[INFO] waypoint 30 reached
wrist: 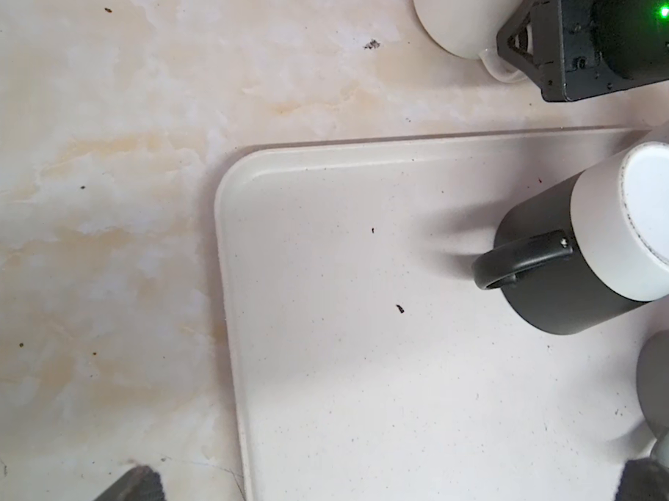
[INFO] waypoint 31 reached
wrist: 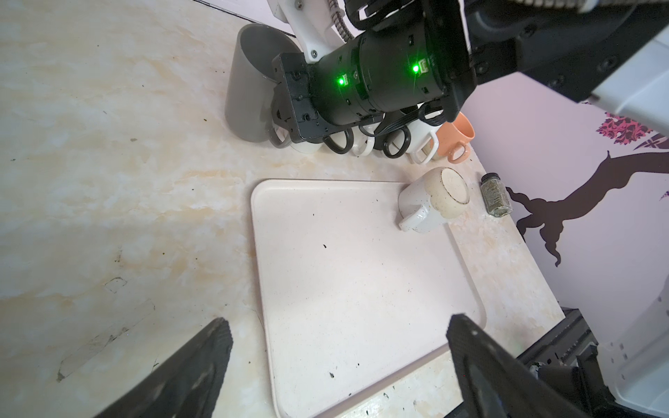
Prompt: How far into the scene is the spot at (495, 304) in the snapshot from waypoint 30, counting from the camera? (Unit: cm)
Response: approx. 30.3 cm

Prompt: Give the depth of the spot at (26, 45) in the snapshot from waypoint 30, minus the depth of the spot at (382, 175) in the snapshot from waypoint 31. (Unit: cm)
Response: -18.1 cm

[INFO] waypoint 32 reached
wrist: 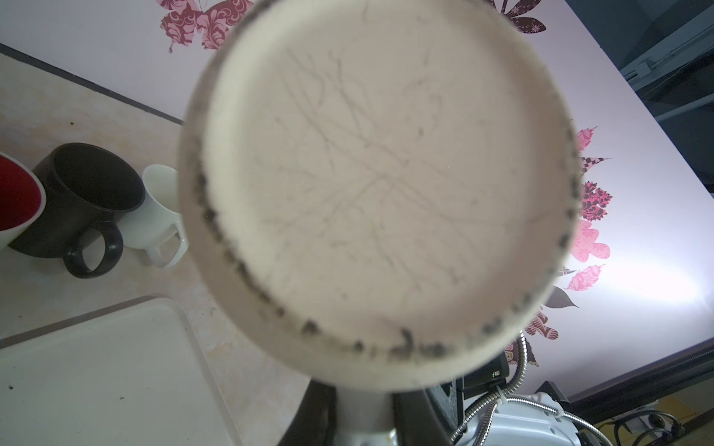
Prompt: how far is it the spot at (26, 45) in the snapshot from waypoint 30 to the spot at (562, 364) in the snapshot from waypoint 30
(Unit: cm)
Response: approx. 36.2 cm

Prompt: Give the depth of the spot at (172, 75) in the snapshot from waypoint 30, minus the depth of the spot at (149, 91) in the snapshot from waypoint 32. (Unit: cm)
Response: -22.5 cm

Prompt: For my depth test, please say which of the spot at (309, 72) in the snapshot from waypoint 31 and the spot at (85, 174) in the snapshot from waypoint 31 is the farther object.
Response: the spot at (85, 174) in the snapshot from waypoint 31

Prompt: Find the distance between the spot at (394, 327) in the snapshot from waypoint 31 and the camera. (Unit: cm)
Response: approx. 33.1 cm

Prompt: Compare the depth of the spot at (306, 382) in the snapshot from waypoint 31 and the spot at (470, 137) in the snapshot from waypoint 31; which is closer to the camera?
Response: the spot at (306, 382) in the snapshot from waypoint 31

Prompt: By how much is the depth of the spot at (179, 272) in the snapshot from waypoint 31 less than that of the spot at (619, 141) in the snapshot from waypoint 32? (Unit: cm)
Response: 34.1 cm

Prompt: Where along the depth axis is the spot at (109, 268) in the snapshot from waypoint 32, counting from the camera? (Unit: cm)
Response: approx. 27.0 cm

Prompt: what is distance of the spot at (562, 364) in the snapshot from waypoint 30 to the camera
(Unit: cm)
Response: approx. 30.2 cm

